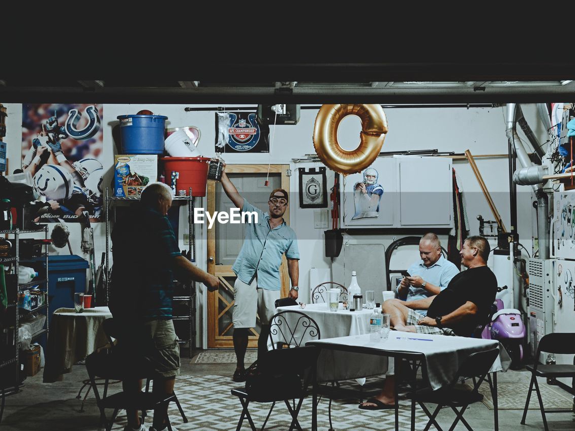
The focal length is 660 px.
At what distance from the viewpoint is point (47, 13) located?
9.97ft

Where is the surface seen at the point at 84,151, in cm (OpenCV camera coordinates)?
(-249, -79, 805)

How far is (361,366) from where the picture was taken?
5100 millimetres

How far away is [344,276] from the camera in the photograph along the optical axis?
26.3 feet

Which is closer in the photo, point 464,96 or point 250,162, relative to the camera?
point 464,96

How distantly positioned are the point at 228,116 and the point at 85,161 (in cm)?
184

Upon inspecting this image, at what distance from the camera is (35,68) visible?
3058mm

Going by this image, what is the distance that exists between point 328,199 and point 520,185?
2.32 meters

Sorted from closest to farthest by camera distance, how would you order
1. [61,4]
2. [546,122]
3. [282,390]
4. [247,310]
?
[61,4]
[282,390]
[247,310]
[546,122]

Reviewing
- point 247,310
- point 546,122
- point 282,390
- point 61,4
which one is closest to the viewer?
point 61,4

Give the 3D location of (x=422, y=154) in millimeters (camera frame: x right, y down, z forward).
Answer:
(1675, -753, 8202)

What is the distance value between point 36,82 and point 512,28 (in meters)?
2.26

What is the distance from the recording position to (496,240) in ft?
26.9

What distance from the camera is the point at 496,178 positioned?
8226mm

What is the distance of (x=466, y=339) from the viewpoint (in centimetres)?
448

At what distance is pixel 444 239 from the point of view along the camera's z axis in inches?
320

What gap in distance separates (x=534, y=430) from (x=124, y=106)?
5886mm

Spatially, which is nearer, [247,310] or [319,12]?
[319,12]

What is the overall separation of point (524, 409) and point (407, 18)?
306 centimetres

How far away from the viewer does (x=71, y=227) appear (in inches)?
314

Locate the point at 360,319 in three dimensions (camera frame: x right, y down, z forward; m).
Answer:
(0.60, 0.86, 5.50)

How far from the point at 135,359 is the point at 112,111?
473 centimetres

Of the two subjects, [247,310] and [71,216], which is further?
[71,216]
